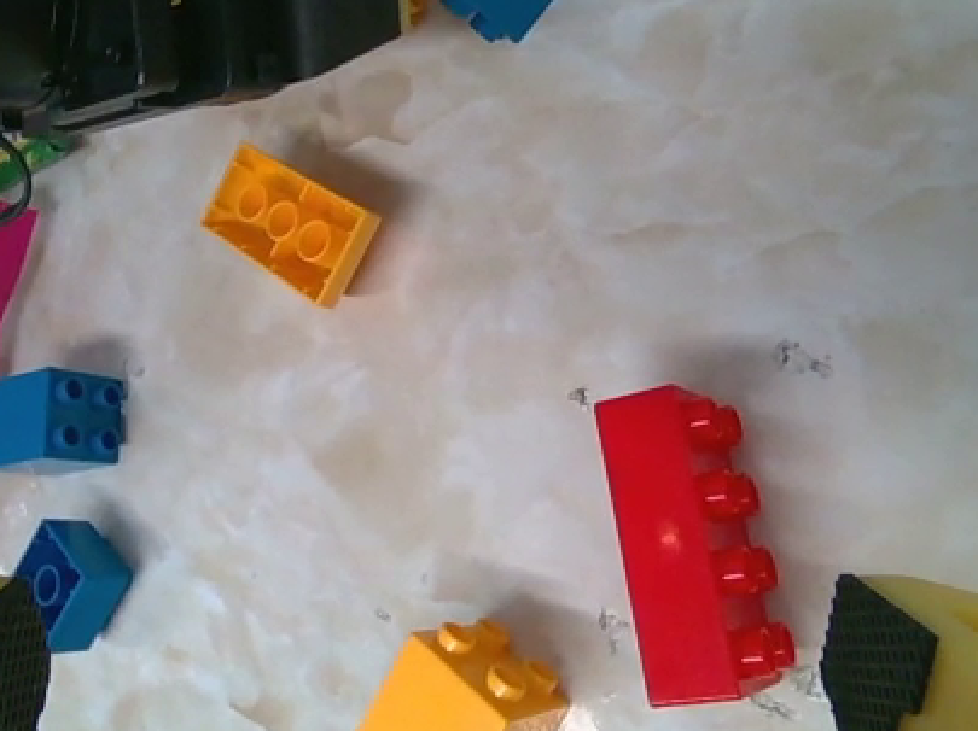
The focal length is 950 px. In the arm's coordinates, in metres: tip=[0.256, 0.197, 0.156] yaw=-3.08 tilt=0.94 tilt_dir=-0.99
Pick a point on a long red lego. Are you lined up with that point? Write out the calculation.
Long red lego: at (694, 541)
Where the gripper would land if lowered vertically: (811, 602)
Offset right in the picture ≈ -0.014 m
Offset up in the picture ≈ 0.012 m
Picture right, in the arm's axes = (cos(yaw), sin(yaw)) = (cos(-3.08), sin(-3.08)) = (-0.998, -0.062)
Picture up, in the arm's axes = (-sin(yaw), cos(yaw)) = (0.062, -0.998)
Move = offset right · picture right + offset up · picture up = -0.014 · (-0.998, -0.062) + 0.012 · (0.062, -0.998) = (0.015, -0.011) m
New position = tip + move = (0.256, 0.197) + (0.015, -0.011) = (0.271, 0.186) m
Length of the move = √(0.015² + (-0.011)²) = 0.019 m
Lined up (within 0.02 m)? 0.019 < 0.02, so yes
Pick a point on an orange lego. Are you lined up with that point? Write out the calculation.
Orange lego: at (457, 727)
Where the gripper would land if lowered vertically: (811, 602)
Offset right in the picture ≈ -0.073 m
Offset up in the picture ≈ -0.027 m
Picture right, in the arm's axes = (cos(yaw), sin(yaw)) = (cos(-3.08), sin(-3.08)) = (-0.998, -0.062)
Picture up, in the arm's axes = (-sin(yaw), cos(yaw)) = (0.062, -0.998)
Move = offset right · picture right + offset up · picture up = -0.073 · (-0.998, -0.062) + (-0.027) · (0.062, -0.998) = (0.071, 0.031) m
New position = tip + move = (0.256, 0.197) + (0.071, 0.031) = (0.327, 0.228) m
Length of the move = √(0.071² + 0.031²) = 0.077 m
Lined up (within 0.02 m)? 0.077 ≥ 0.02, so no
